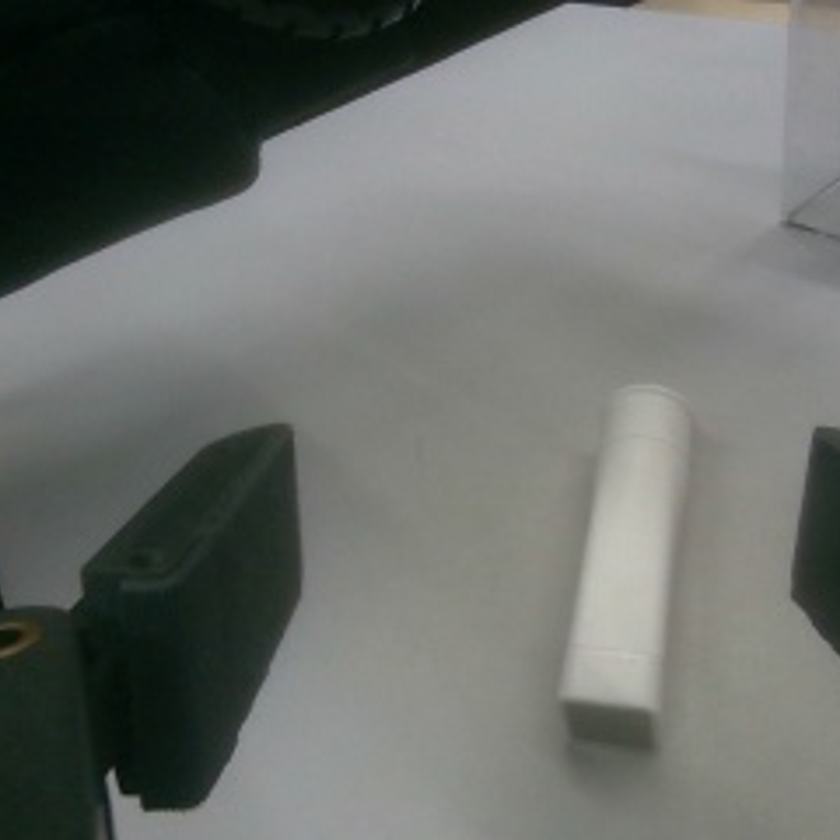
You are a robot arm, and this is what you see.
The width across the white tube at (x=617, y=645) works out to 18 mm.
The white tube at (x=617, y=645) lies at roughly 152 mm from the camera.
